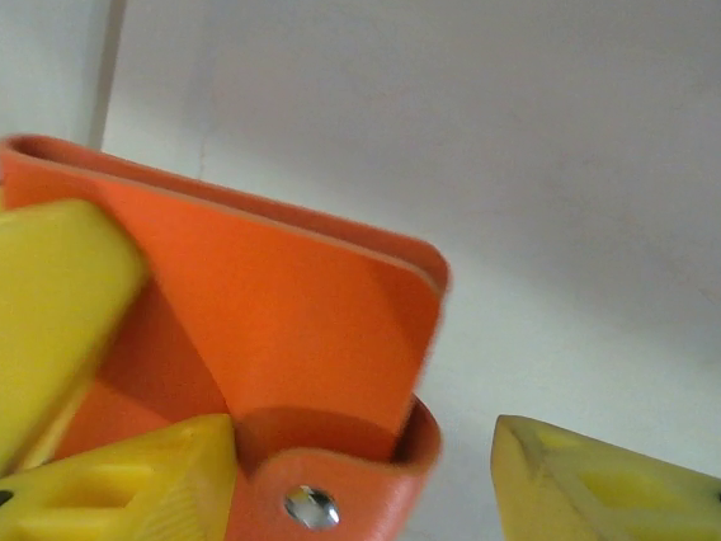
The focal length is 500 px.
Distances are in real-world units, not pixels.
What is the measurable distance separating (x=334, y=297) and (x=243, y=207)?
0.79 inches

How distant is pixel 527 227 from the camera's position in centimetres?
25.4

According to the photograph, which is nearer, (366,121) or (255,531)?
(255,531)

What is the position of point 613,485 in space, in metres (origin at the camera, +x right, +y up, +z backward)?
(0.037, -0.032, -0.073)

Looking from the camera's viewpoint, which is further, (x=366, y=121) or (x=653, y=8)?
(x=366, y=121)

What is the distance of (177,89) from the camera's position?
456 millimetres

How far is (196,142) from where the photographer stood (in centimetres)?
43.8

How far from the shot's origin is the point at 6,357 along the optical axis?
0.223 ft

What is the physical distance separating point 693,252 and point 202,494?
21.6 cm

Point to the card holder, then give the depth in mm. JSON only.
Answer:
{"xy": [258, 324], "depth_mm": 80}

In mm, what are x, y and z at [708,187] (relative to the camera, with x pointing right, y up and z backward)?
(145, 35, -206)

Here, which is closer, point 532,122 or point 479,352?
point 532,122

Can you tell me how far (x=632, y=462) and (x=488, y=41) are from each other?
0.246 meters

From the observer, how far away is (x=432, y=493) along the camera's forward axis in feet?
0.961

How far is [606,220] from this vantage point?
0.231 metres

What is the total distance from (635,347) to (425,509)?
0.505 feet

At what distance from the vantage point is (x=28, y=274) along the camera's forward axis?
0.069m

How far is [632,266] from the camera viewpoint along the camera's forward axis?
224 mm
